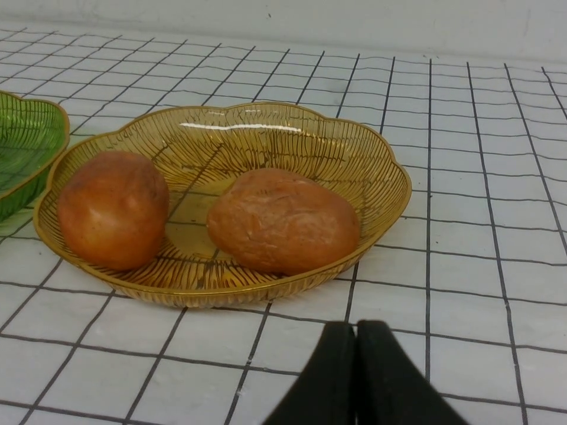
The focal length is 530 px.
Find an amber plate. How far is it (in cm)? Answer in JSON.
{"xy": [303, 141], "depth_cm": 46.3}
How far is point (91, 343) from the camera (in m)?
0.30
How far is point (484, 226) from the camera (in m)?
0.40
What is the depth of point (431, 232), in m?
0.40
